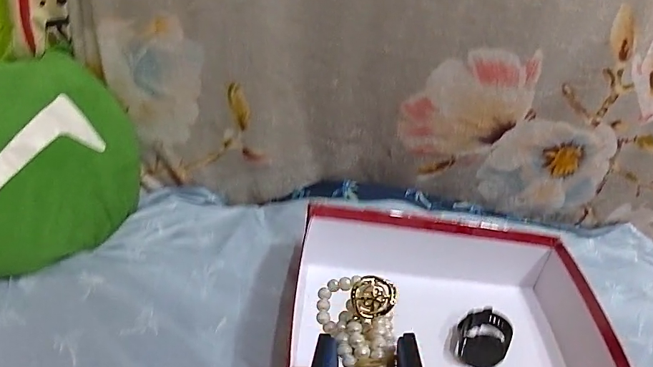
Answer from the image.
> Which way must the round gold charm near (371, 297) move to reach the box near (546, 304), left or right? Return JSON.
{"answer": "right"}
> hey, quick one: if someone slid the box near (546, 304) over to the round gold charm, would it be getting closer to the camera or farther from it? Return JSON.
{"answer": "closer"}
